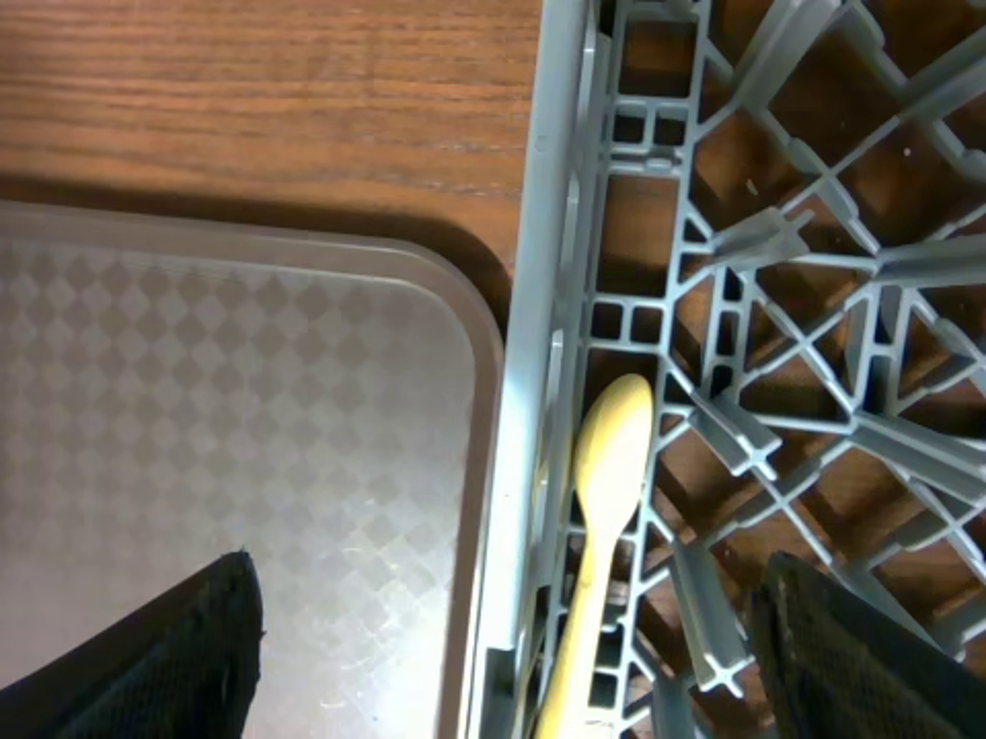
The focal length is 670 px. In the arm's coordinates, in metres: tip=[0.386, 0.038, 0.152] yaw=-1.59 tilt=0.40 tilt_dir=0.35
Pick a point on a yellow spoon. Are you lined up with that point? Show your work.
Yellow spoon: pixel (613, 448)
Where the gripper would land: (539, 502)
Offset right in the image ≈ 0.017 m
Offset up in the image ≈ 0.002 m
Image right, in the arm's axes = (cos(yaw), sin(yaw)) = (cos(-1.59), sin(-1.59)) = (-0.019, -1.000)
Image up, in the arm's axes = (-sin(yaw), cos(yaw)) = (1.000, -0.019)
Move = offset right · image right + offset up · image up = 0.017 · (-0.019, -1.000) + 0.002 · (1.000, -0.019) = (0.002, -0.017) m
Target = tip + move = (0.386, 0.038) + (0.002, -0.017) = (0.388, 0.021) m
Length of the move = √(0.002² + (-0.017)²) = 0.017 m
Lined up (within 0.02 m)? 0.017 < 0.02, so yes
